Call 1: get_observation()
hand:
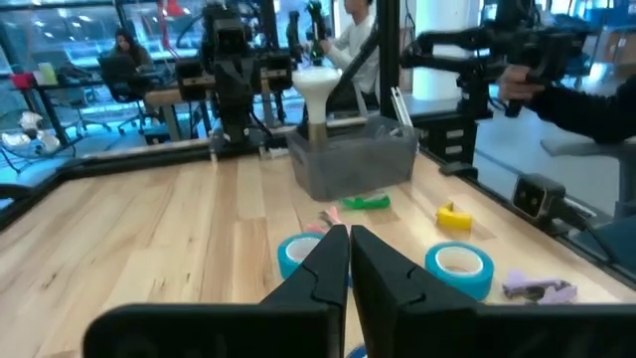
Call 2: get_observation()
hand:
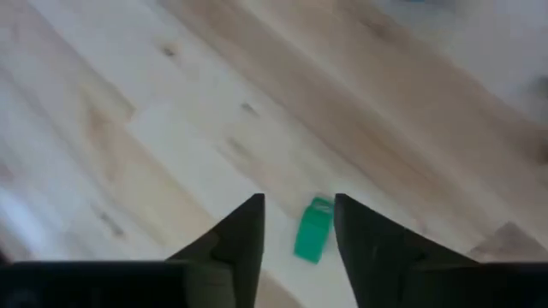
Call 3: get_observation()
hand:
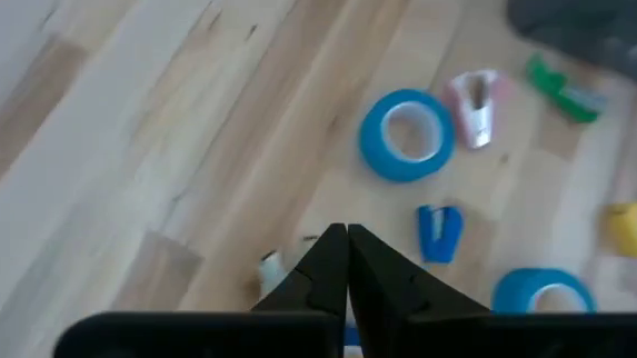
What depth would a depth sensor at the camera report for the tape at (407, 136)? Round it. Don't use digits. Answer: Twenty-seven centimetres
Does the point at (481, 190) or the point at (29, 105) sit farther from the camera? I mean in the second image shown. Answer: The point at (29, 105)
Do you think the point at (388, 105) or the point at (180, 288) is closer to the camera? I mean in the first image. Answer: The point at (180, 288)
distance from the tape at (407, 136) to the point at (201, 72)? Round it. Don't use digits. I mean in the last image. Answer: Fifteen centimetres
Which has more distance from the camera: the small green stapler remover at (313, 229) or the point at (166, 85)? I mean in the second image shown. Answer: The point at (166, 85)
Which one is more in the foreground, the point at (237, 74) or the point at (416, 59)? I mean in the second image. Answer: The point at (416, 59)
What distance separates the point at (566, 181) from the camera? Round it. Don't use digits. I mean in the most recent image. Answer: Twenty-nine centimetres
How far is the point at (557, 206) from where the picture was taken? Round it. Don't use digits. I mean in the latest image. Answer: Twenty-eight centimetres
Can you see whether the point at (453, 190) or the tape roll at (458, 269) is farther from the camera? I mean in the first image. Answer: The point at (453, 190)
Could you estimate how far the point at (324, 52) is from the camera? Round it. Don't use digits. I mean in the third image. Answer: Twenty-seven centimetres
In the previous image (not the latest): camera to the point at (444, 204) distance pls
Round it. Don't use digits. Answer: Sixteen centimetres
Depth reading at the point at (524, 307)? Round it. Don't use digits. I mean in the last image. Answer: Twenty-four centimetres
